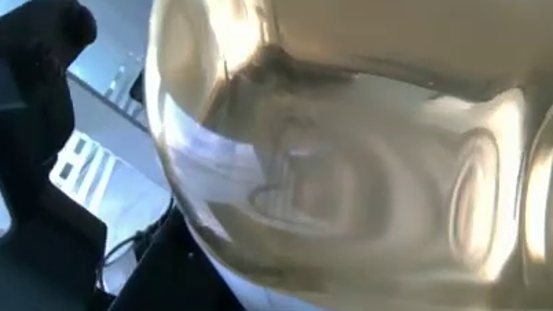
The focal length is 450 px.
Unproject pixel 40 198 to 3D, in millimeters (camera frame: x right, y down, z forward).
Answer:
(-118, 21, 244)

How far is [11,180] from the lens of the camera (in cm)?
22.2

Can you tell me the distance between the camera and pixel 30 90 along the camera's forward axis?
189 millimetres

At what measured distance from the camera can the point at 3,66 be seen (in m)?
0.180

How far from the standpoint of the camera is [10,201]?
8.84 inches

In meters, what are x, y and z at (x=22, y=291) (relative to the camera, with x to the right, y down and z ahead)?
(-0.132, 0.071, 0.257)

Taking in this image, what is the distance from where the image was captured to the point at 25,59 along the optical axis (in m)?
0.185

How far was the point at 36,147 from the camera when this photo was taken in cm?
22.7

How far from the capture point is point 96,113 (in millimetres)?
3127

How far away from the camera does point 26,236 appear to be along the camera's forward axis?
0.243 m

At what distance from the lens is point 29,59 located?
0.187 m
